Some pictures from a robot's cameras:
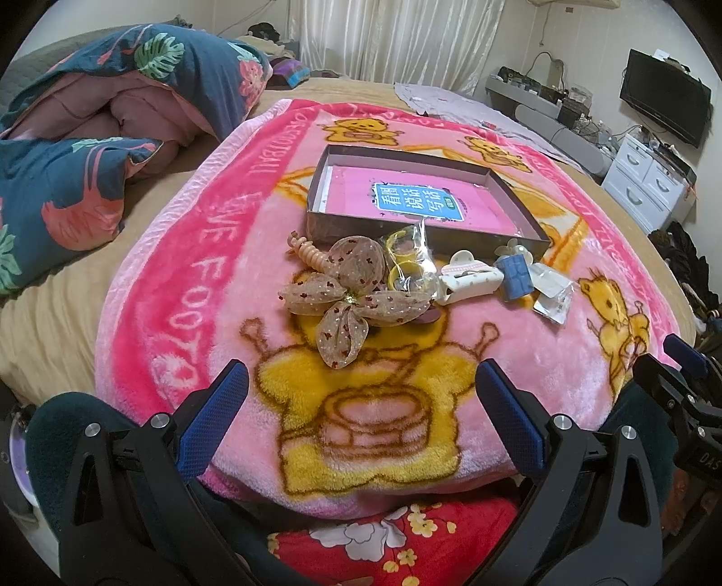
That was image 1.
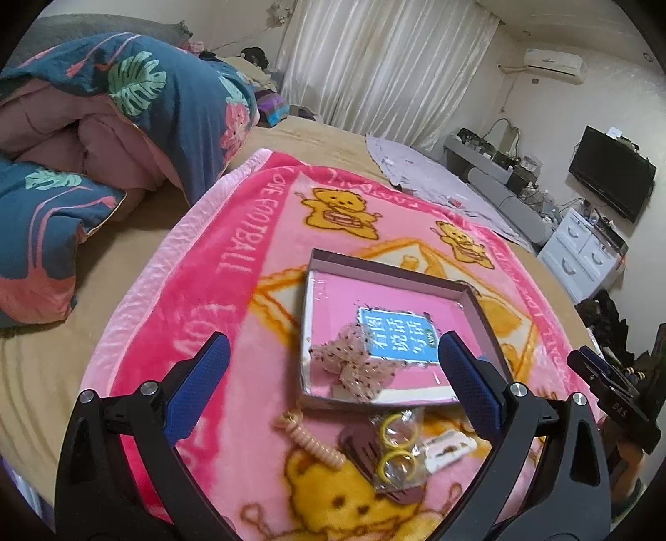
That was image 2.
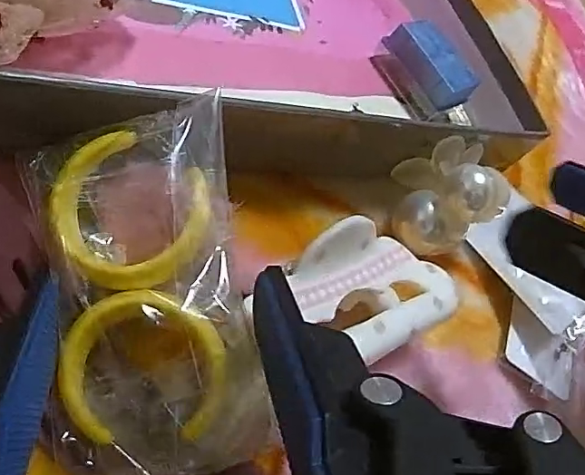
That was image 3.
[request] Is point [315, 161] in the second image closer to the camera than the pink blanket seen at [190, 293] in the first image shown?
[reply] No
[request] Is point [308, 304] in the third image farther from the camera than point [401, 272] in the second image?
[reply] No
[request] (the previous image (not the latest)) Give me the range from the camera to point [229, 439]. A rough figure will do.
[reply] 18 cm
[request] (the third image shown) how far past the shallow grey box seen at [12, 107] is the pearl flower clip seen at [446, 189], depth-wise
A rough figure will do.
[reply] 8 cm
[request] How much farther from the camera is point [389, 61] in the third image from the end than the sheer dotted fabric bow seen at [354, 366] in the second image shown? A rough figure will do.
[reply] 176 cm
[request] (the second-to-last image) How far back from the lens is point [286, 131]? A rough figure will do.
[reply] 107 cm
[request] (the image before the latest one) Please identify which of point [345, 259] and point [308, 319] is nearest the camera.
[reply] Point [308, 319]
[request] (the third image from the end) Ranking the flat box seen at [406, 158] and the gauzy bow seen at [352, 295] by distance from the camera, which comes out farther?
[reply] The flat box
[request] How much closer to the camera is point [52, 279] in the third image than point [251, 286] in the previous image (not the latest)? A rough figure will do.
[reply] 23 cm
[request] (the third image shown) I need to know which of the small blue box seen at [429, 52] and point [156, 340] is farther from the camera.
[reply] The small blue box seen at [429, 52]
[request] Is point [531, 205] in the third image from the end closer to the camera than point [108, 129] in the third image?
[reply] No
